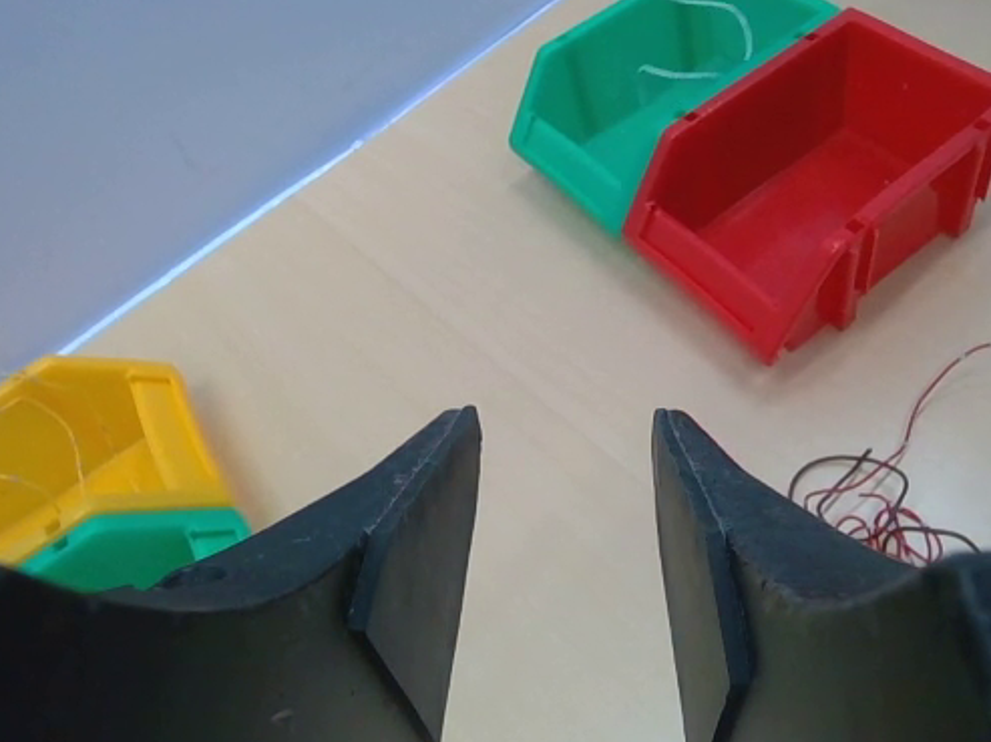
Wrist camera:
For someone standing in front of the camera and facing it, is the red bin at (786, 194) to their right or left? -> left
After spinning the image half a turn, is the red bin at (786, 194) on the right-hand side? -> no
